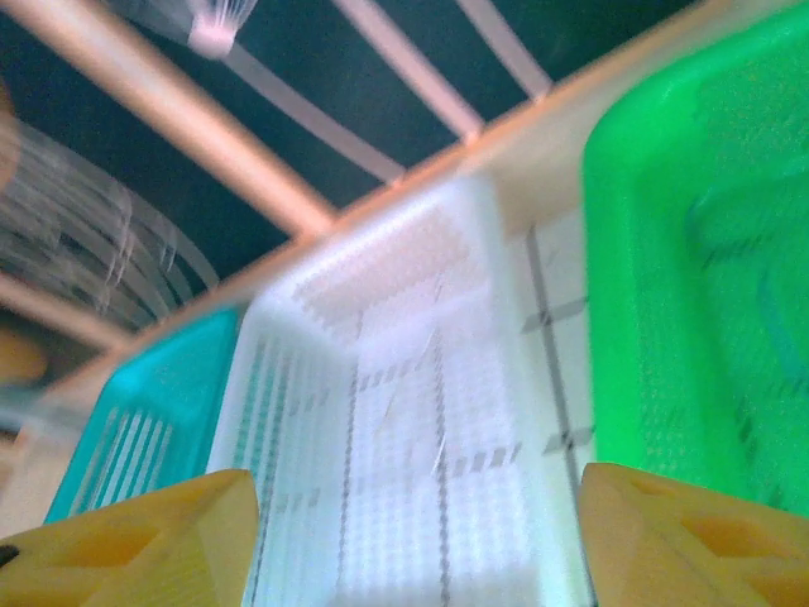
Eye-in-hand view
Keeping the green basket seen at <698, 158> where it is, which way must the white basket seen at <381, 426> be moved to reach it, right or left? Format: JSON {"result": "right"}
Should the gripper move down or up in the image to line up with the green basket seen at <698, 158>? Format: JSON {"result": "up"}
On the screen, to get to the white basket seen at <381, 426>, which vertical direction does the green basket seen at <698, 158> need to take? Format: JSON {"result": "down"}
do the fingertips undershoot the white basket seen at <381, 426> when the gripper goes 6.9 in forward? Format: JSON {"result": true}
